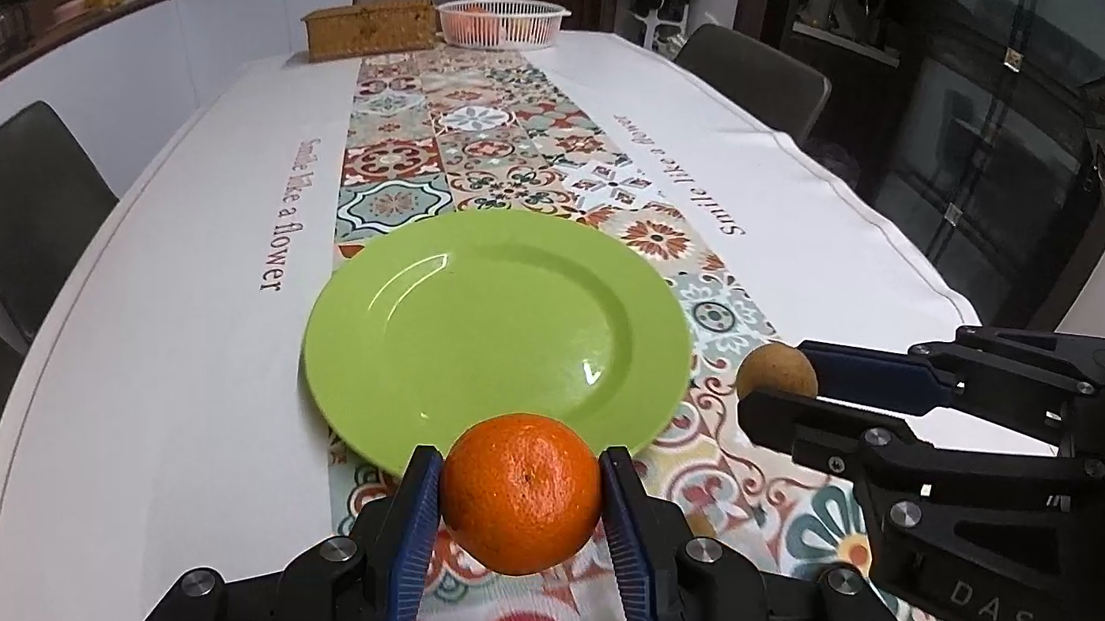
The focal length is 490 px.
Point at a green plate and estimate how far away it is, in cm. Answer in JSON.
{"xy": [457, 321], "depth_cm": 29.2}
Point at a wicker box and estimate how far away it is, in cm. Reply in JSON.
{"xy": [400, 24], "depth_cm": 76.7}
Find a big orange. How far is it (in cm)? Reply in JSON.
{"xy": [518, 491], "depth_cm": 9.6}
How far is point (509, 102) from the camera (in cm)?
58.5
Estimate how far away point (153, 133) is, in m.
1.19
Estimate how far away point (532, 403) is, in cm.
25.3
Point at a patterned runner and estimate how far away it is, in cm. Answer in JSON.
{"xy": [448, 128], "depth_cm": 51.4}
